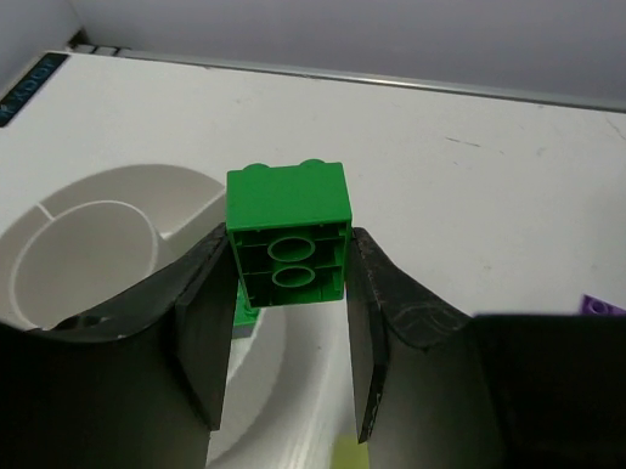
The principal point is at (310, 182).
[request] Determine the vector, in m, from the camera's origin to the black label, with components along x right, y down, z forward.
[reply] -0.292, -0.075, 0.459
